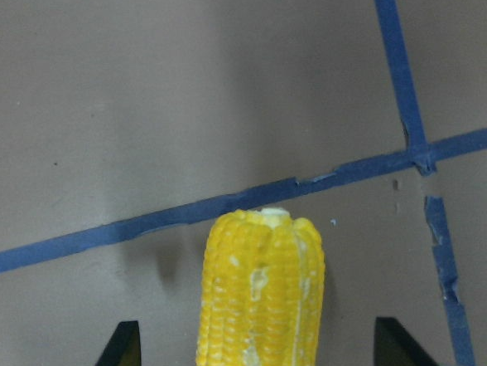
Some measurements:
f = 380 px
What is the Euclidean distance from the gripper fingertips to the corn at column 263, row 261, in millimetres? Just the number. 34
